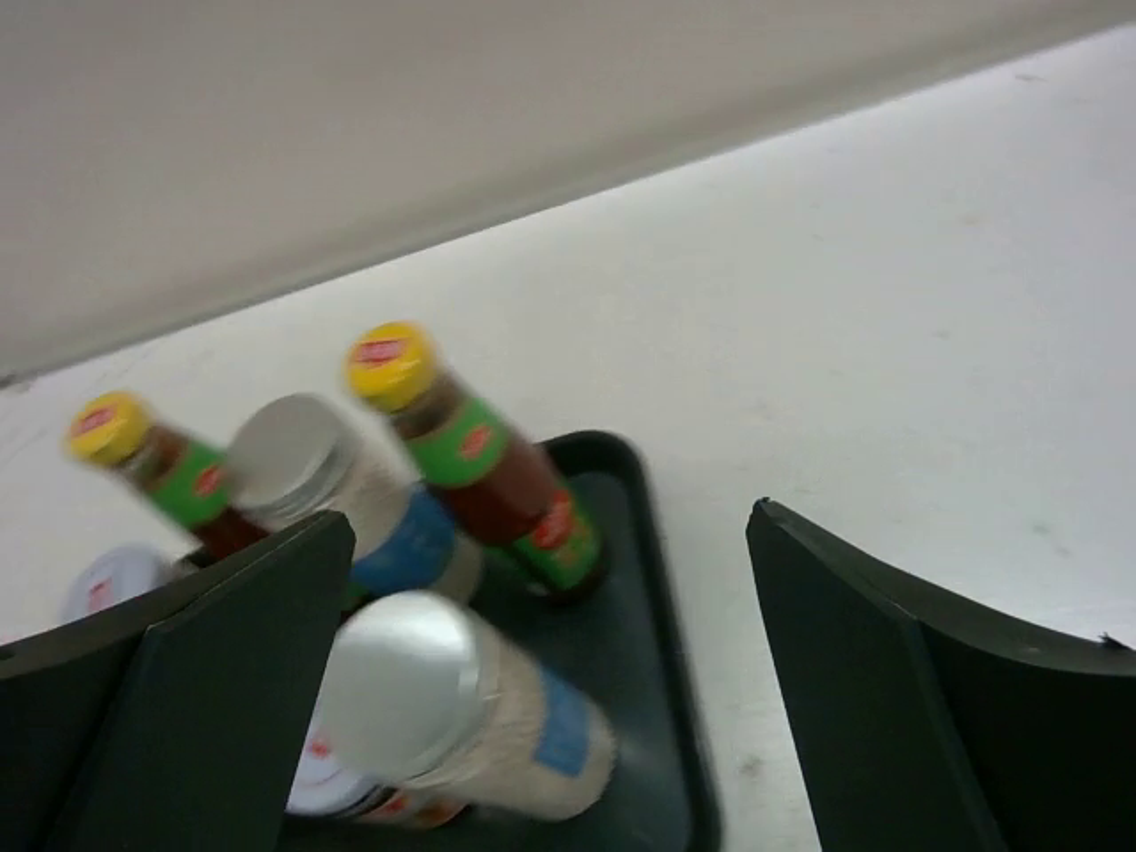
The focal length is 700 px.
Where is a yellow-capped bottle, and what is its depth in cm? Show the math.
Position in the image: (167, 465)
Opposite edges: (150, 502), (198, 438)
Size in the image = sqrt((198 - 150)**2 + (502 - 438)**2) = 80 px
Real size ~ 3.4 cm
Depth = focal length * real size / size in the image = 700 * 3.4 / 80 = 29.8 cm
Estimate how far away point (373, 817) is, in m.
0.287
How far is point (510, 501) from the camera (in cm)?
29.7
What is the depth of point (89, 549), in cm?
53.7
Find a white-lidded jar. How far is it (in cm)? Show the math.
Position in the image: (435, 705)
Opposite edges: (438, 791), (501, 637)
Size in the image = sqrt((501 - 438)**2 + (791 - 637)**2) = 166 px
Real size ~ 5.1 cm
Depth = focal length * real size / size in the image = 700 * 5.1 / 166 = 21.5 cm
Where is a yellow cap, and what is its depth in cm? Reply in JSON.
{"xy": [112, 425], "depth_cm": 27.9}
